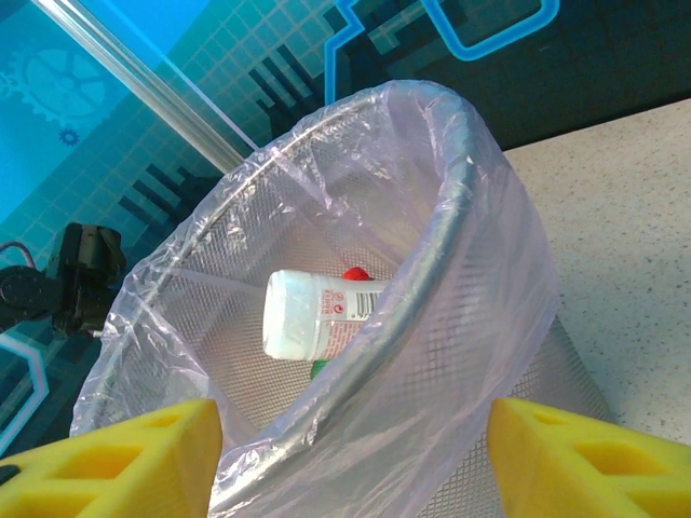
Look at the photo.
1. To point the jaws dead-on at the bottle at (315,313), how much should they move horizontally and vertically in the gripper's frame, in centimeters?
2.1 centimeters to the left, 6.7 centimeters down.
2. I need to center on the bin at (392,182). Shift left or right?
Right.
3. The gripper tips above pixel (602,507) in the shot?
Yes.
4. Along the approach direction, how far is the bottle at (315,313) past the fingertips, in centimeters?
14.6 centimeters.
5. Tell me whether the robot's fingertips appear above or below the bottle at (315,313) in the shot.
Below.
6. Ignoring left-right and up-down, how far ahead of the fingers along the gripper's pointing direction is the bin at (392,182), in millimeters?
218 millimeters.
